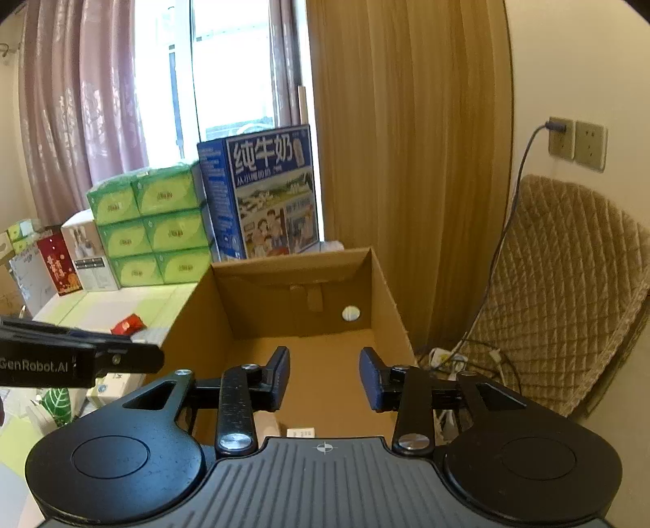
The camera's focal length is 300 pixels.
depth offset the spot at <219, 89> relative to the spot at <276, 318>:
932 millimeters
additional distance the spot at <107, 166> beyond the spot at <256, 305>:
863 millimeters
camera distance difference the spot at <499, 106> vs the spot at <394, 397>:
479 millimeters
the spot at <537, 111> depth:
495 millimeters
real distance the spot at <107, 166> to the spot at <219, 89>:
747 millimeters
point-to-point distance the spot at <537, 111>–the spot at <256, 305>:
732 millimeters
